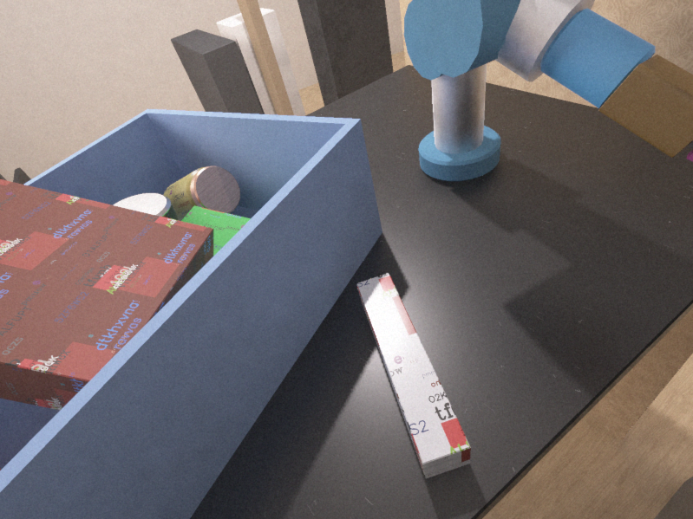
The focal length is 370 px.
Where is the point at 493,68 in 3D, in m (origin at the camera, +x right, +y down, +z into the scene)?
(0.301, -0.392, 0.767)

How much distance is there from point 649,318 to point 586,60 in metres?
0.250

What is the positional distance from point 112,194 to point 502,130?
0.653m

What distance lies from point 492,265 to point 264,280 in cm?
27.3

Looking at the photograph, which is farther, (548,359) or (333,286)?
(333,286)

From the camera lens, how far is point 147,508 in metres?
0.284

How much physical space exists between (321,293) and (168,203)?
242 millimetres

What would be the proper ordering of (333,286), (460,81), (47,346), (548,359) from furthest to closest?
(460,81), (333,286), (548,359), (47,346)

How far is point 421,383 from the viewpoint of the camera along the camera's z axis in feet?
1.072

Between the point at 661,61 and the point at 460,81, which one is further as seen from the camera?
the point at 460,81

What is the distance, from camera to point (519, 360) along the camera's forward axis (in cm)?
36.3

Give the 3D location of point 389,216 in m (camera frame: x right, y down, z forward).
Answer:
(0.064, -0.065, 0.557)

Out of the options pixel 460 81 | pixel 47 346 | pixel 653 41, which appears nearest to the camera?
pixel 47 346

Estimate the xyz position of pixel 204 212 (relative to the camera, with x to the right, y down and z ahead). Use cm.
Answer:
(-19.3, -6.4, 50.8)

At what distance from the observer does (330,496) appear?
0.315m

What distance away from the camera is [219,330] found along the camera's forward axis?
30.6 cm

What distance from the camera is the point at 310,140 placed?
463 millimetres

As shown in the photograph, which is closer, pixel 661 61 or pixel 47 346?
pixel 47 346

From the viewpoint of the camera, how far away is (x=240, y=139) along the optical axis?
0.527 metres

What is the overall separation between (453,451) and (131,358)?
0.784 ft

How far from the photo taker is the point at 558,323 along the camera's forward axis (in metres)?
0.381

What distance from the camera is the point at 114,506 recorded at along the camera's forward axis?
259 millimetres

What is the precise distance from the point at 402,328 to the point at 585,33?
0.284 metres
